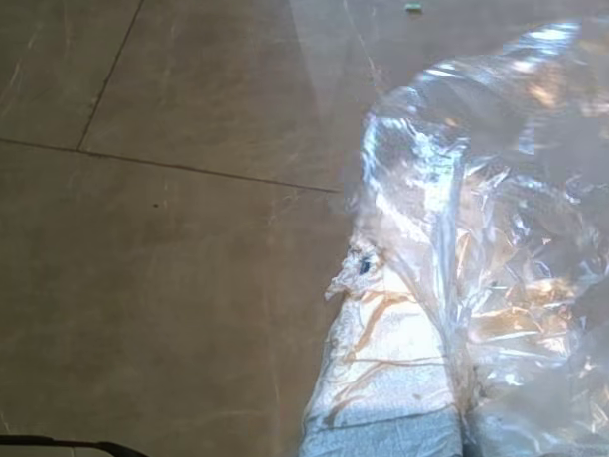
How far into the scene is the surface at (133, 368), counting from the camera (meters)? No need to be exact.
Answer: 0.74 meters
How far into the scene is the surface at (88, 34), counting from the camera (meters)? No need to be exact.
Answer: 0.95 meters
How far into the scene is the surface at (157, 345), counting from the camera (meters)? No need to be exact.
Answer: 0.75 meters
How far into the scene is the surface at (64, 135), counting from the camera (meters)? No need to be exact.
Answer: 0.88 meters
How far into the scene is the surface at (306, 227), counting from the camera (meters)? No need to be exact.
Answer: 0.78 meters
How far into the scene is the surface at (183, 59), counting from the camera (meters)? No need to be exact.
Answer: 0.90 meters
